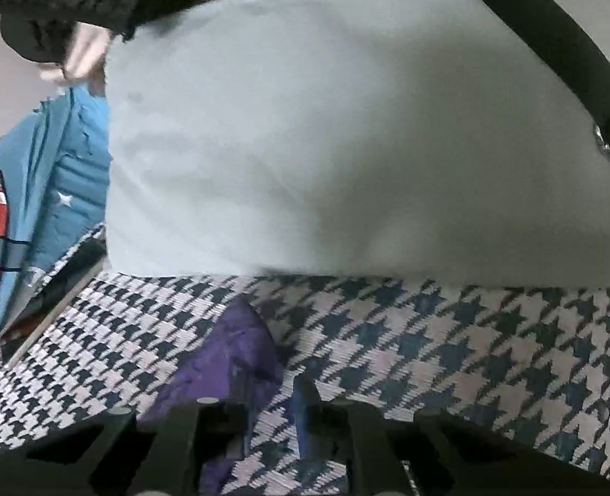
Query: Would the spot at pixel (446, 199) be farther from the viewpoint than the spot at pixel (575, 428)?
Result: yes
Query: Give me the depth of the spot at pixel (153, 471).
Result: ~59 mm
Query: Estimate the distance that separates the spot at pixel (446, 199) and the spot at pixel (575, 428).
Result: ~127 mm
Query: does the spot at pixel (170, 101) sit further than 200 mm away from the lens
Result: yes
